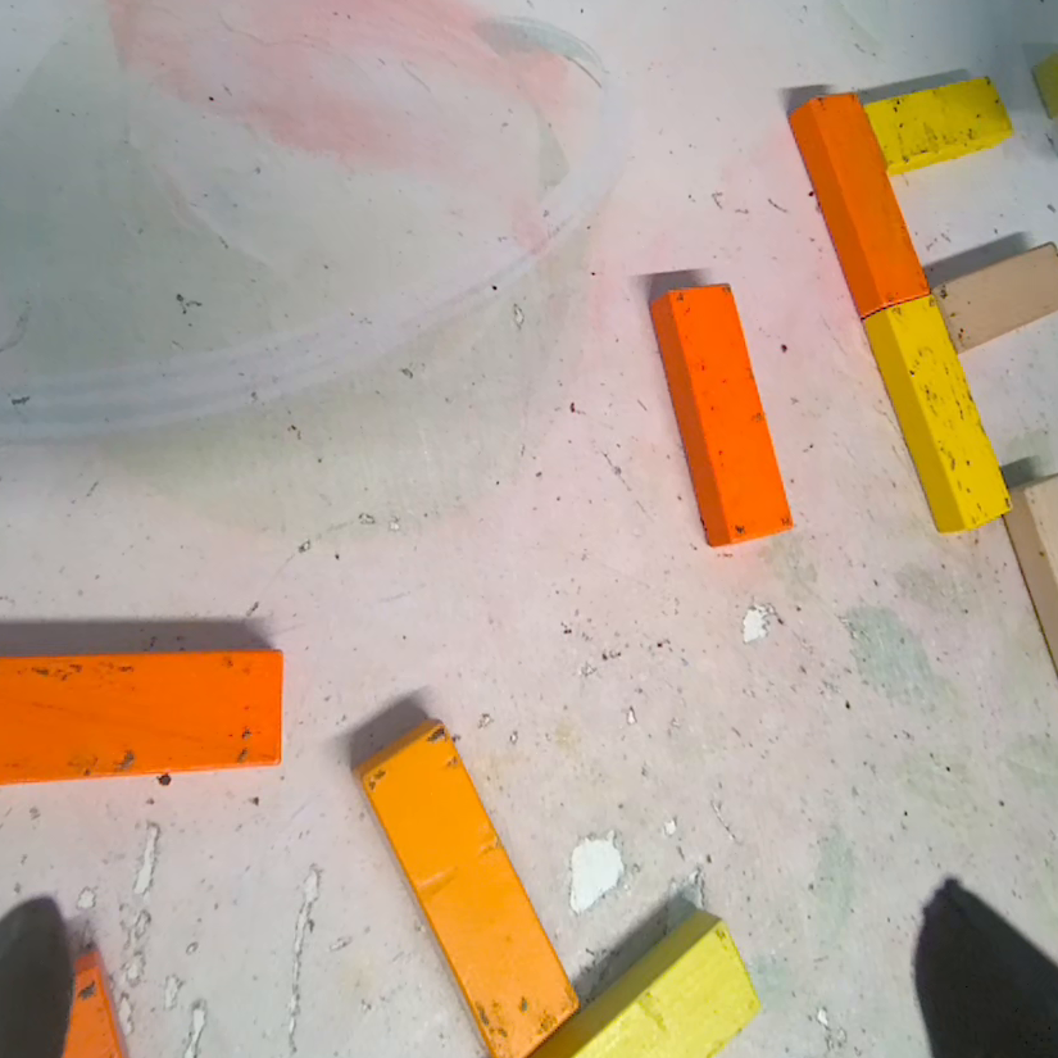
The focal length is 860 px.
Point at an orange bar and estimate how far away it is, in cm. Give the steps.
Pixel: (421, 789)
Edge pixels: (428, 917), (515, 874)
Span in pixels = √((515 − 428)² + (917 − 874)²) = 97 px
True span ≈ 2.7 cm
Distance from the camera = focal length × true span / span in pixels = 860 × 2.7 / 97 = 23.9 cm
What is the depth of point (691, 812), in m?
0.289
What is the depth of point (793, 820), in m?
0.303
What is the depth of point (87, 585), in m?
0.238
